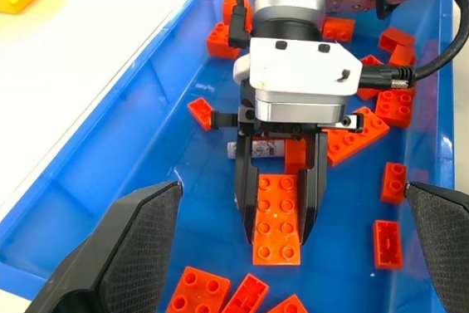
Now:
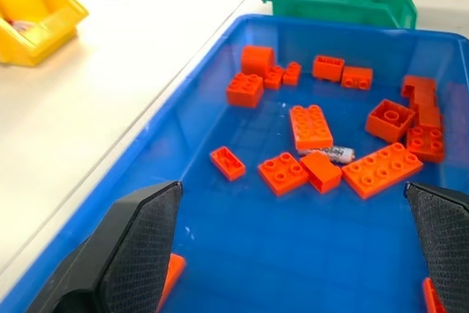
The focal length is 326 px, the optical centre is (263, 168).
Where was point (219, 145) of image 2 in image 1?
[197, 96]
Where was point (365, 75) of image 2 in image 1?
[346, 27]
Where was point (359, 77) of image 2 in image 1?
[340, 29]
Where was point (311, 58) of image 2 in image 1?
hidden
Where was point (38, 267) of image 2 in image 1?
[25, 203]
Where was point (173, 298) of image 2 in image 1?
hidden
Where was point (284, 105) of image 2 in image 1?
hidden
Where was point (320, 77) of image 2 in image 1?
hidden
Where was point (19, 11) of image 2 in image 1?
out of view
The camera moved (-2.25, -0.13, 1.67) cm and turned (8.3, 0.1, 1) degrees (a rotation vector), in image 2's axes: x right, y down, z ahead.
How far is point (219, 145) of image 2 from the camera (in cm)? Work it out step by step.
In image 1: (197, 96)
Lens distortion: small
Without the rotation = (197, 96) rotated by (-8.3, -0.1, -1) degrees = (197, 145)
Disparity in x = 197 - 219 = -22 px
Pixels from centre = 197 - 263 = -66 px
Depth = (focal length * move right - pixels from centre * move ahead) / disparity = (326 * (-2.25) - (-66) * 1.67) / (-22) = (-733.5 - (-110.22)) / (-22) = -623.28 / (-22) = 28.3 cm
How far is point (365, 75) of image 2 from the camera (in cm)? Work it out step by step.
In image 1: (346, 27)
Lens distortion: small
Without the rotation = (346, 27) rotated by (-8.3, -0.1, -1) degrees = (339, 79)
Disparity in x = 339 - 365 = -26 px
Pixels from centre = 339 - 263 = 76 px
Depth = (focal length * move right - pixels from centre * move ahead) / disparity = (326 * (-2.25) - 76 * 1.67) / (-26) = (-733.5 - 126.92) / (-26) = -860.42 / (-26) = 33.1 cm
